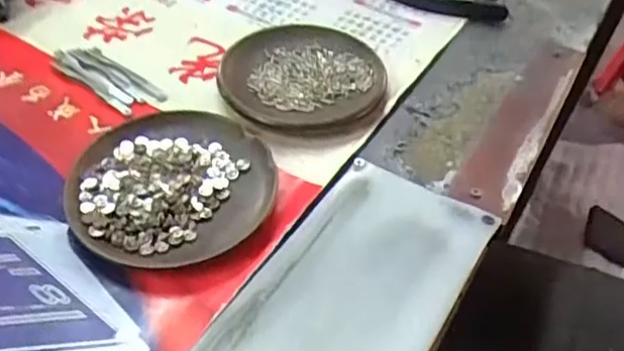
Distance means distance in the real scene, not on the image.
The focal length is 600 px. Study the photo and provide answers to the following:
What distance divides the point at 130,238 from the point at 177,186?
4.1 cm

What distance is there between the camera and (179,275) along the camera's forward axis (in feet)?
1.03

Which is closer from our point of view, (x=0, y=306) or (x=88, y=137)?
(x=0, y=306)

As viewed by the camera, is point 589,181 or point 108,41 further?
point 589,181

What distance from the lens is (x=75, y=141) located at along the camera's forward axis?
0.39m

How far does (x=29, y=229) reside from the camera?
1.097 feet

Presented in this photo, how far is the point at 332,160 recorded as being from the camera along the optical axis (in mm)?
395

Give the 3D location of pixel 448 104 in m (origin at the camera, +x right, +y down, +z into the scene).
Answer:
(0.099, -0.052, 0.434)

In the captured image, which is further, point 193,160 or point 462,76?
point 462,76

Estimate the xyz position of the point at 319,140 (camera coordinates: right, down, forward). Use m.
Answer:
(0.005, -0.023, 0.389)

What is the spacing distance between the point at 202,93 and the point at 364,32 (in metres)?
0.15

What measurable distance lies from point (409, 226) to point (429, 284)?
0.04 metres

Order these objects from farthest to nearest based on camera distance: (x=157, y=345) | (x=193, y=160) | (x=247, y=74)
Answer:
1. (x=247, y=74)
2. (x=193, y=160)
3. (x=157, y=345)

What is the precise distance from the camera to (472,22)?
506mm

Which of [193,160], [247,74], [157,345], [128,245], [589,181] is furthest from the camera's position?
[589,181]

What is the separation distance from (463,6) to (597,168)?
2.498 feet

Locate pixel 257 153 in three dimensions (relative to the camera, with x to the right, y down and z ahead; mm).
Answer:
(-33, -13, 367)

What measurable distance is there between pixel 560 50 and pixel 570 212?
72.1 centimetres

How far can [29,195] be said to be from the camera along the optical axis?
13.90 inches

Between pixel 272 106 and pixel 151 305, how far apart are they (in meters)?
0.16

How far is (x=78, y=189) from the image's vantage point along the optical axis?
33.9 cm

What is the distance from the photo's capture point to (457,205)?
1.144ft

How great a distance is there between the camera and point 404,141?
0.40m
